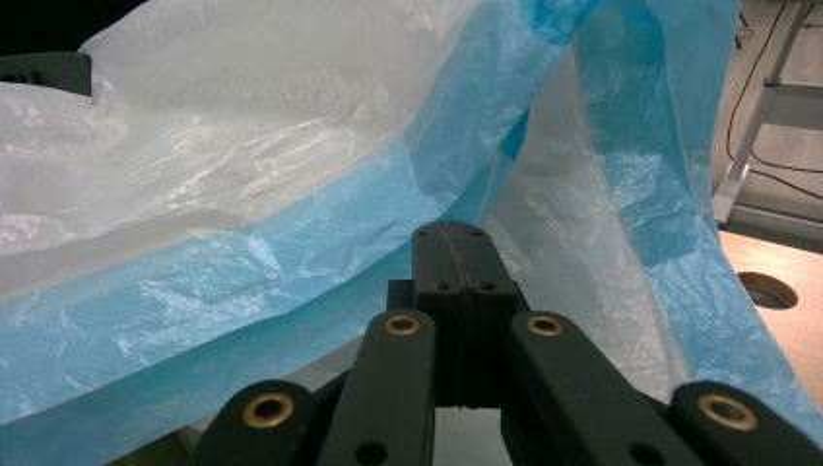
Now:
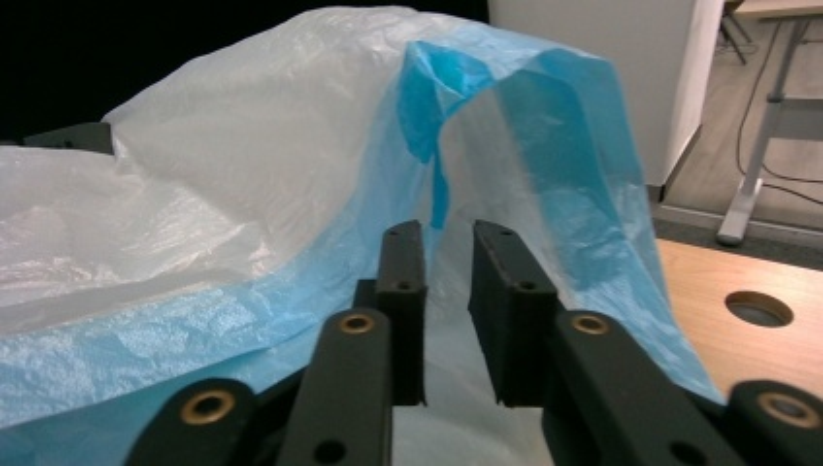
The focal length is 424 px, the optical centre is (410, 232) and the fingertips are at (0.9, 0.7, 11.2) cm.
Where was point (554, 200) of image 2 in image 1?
[620, 162]
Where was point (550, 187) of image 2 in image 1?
[616, 147]
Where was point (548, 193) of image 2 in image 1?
[613, 153]
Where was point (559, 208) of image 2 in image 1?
[626, 172]
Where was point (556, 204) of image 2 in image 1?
[622, 167]
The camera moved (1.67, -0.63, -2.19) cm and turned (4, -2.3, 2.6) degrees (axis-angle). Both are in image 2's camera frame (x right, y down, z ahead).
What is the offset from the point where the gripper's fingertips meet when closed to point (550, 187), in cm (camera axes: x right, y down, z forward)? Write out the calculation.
Same point in image 1: (616, 147)
Lens distortion: small
With the camera's turn undone = (616, 147) rotated by (-4, 2.3, -2.6) degrees = (631, 166)
Shift in x = 631 - 550 = 81 px
Pixels from centre = 631 - 410 = 221 px
Depth = (focal length * move right - pixels from centre * move ahead) / shift = (424 * 1.67 - 221 * (-2.19)) / 81 = (708.08 - (-483.99)) / 81 = 1192.07 / 81 = 14.7 cm
Right of the camera = (x - centre x) * depth / focal length = (550 - 410) * 14.7 / 424 = 4.9 cm
Down from the camera = (y - centre y) * depth / focal length = (187 - 232) * 14.7 / 424 = -1.6 cm
Offset = (right, down, depth) - fingertips = (4.9, -1.6, 14.7) - (0.9, 0.7, 11.2) = (4.0, -2.3, 3.5) cm
Between the fingers? no
